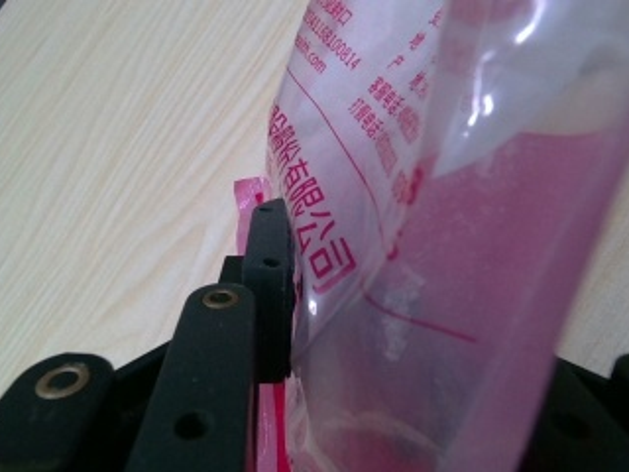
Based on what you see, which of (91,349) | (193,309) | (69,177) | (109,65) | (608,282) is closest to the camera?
(193,309)

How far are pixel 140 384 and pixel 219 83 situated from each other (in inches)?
7.47

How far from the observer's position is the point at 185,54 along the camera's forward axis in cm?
24.1

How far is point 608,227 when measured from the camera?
0.125 metres

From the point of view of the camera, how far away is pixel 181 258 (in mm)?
191

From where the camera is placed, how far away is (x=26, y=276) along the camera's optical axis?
231 millimetres

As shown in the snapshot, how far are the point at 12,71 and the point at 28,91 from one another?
0.043m

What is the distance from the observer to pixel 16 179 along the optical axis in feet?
0.879

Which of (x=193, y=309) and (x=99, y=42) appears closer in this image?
(x=193, y=309)

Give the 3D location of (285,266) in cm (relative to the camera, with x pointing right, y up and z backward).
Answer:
(-0.6, -0.6, -8.6)

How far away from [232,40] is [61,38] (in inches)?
6.74

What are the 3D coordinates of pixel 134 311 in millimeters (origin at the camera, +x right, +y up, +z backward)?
(-83, -35, -192)

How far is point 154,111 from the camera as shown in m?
0.235

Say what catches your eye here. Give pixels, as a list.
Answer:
- pink-tinted film (429, 197)

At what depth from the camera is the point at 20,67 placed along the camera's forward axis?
0.319m

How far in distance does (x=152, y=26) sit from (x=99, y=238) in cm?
14.3

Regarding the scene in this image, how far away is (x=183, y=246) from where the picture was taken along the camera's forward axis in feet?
0.635

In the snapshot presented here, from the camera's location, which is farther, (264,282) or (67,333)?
(67,333)
